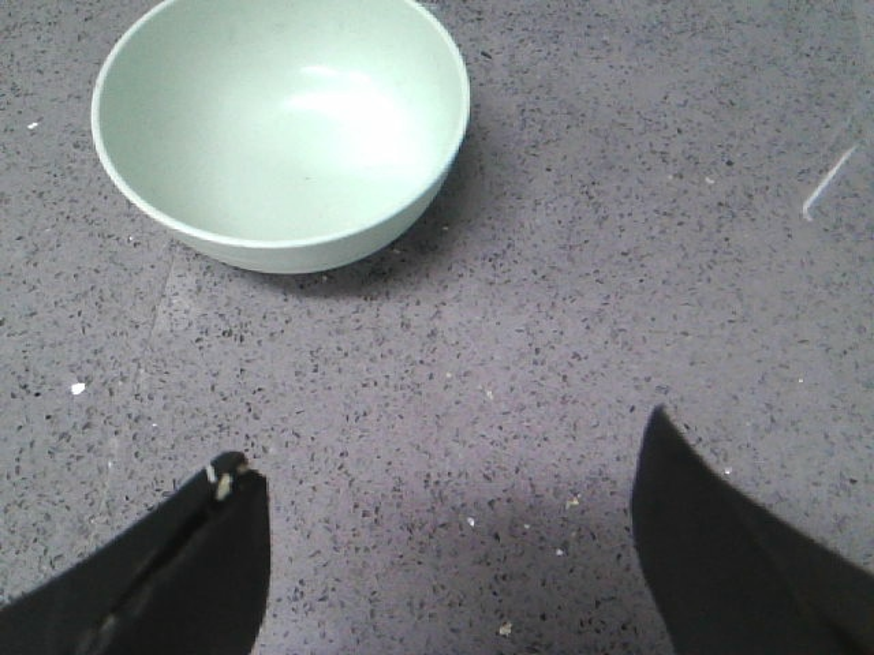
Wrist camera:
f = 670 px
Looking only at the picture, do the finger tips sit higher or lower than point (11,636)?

In the picture, the finger tips appear higher than point (11,636).

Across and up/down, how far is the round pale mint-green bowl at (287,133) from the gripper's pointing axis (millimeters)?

It's 70 millimeters left and 40 millimeters up.

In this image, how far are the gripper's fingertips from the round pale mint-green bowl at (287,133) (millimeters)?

About 230 millimeters straight-line.

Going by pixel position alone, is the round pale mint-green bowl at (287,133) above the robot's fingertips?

Yes.

